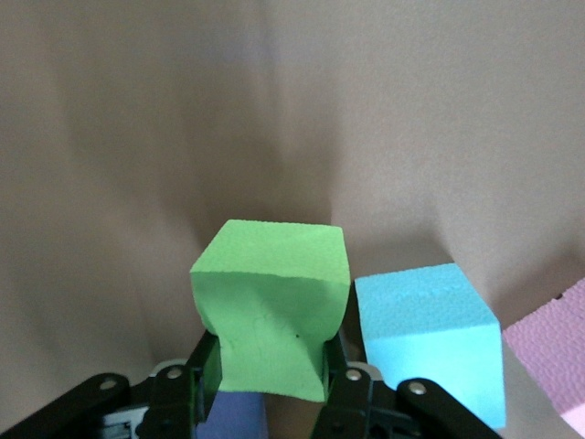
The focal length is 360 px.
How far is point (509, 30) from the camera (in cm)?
16.2
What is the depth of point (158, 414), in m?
0.089
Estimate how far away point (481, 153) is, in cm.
18.2
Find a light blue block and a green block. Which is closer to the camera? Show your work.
Light blue block: pixel (430, 326), depth ≈ 15.8 cm
Green block: pixel (271, 281), depth ≈ 13.3 cm
Comparison: 13.3 < 15.8
Answer: green block
